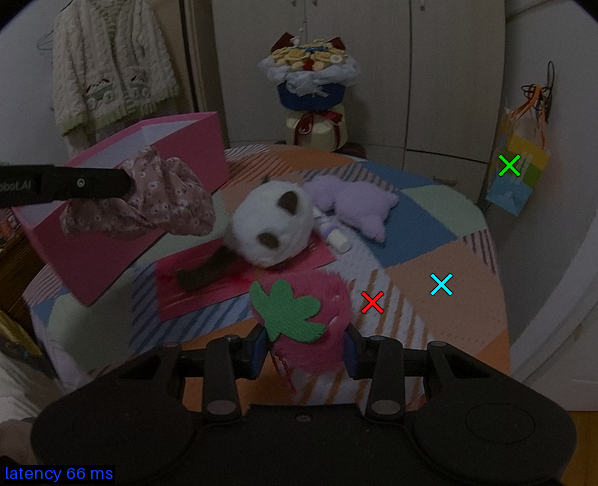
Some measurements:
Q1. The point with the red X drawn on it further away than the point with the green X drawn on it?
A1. No

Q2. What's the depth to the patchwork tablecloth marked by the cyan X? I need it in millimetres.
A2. Approximately 246 millimeters

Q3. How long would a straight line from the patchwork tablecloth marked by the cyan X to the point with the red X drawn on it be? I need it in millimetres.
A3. Approximately 77 millimeters

